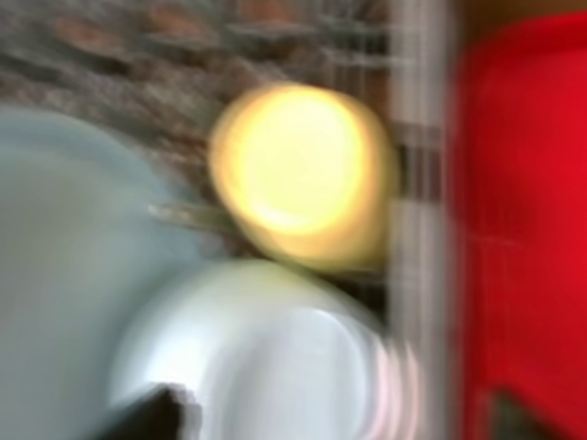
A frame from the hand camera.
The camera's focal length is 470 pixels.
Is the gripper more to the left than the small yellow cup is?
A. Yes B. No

B

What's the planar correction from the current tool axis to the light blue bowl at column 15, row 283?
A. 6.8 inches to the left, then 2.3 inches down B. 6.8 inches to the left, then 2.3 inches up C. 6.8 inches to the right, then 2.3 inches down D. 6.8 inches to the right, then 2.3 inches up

A

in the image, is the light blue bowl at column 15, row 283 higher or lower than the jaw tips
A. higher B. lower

A

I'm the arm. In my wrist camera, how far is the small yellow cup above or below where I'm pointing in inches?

0.7 inches up.

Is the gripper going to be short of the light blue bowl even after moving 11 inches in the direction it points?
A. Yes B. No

B

